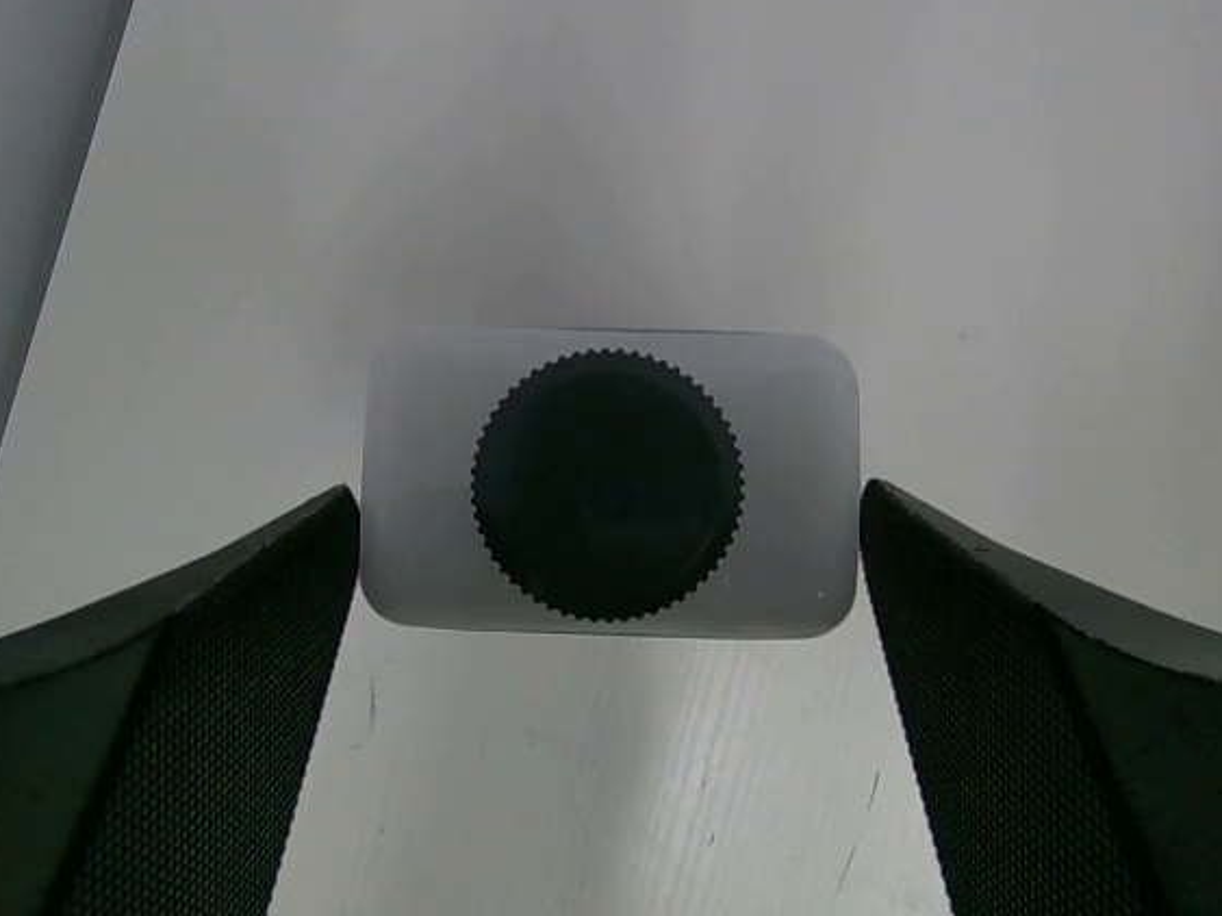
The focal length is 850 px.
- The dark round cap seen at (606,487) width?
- ~0.034 m
